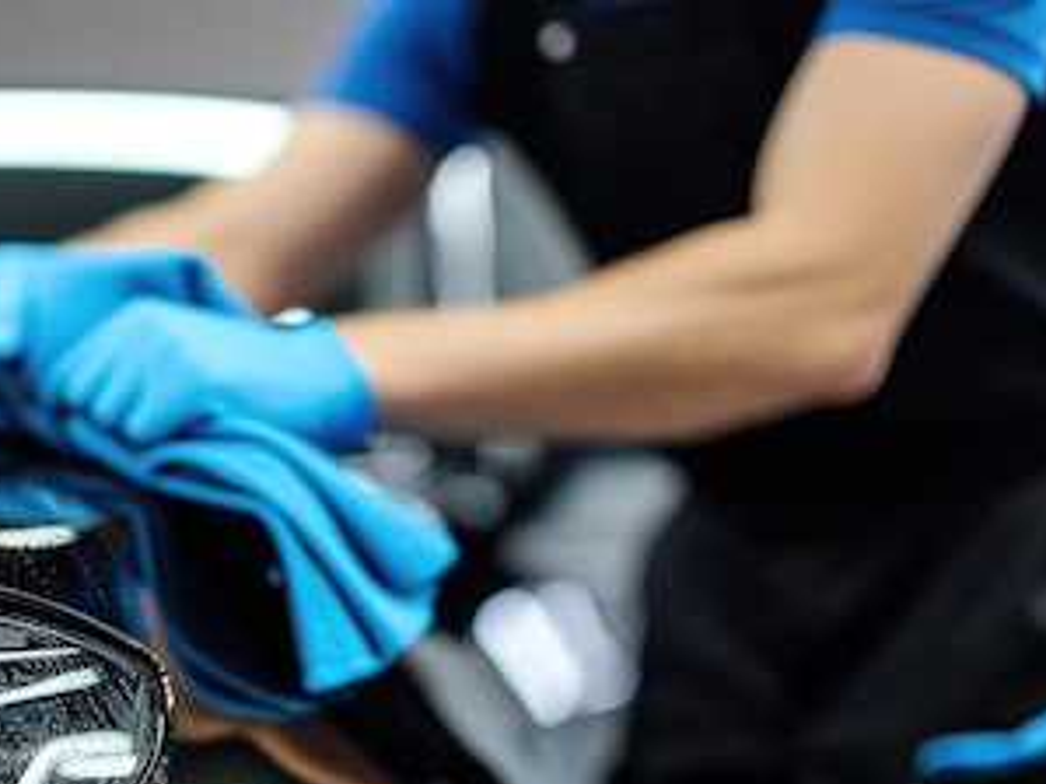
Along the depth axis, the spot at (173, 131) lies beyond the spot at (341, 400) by two feet.
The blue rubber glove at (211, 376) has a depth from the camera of six feet.
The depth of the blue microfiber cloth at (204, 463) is five feet.
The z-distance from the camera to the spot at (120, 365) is six feet.
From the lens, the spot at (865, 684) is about six feet away.
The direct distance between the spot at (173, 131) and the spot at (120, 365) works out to two feet.
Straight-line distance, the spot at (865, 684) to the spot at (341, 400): one foot.
